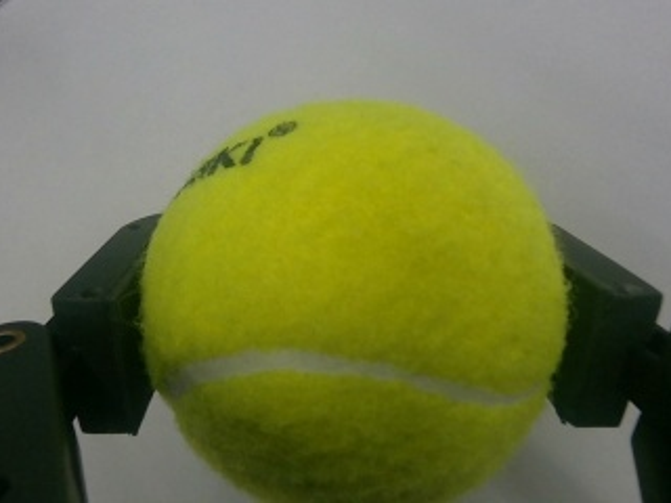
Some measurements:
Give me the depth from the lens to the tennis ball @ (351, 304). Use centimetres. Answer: 5.6 cm
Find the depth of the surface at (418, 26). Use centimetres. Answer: 18.0 cm
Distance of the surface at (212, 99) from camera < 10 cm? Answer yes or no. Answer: no
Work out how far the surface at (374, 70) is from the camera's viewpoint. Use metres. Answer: 0.176 m
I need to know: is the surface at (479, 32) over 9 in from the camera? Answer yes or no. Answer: no
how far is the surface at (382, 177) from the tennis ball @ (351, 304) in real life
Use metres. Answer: 0.017 m
